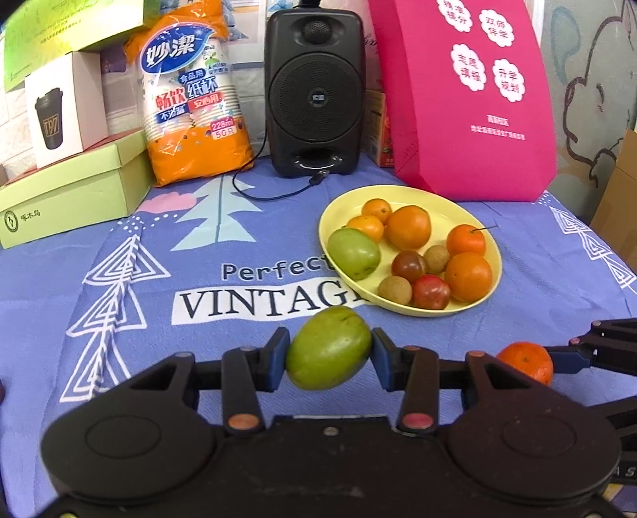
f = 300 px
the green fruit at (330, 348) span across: 45 mm
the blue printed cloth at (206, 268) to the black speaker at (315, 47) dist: 281 mm
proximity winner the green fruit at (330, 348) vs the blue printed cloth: the green fruit
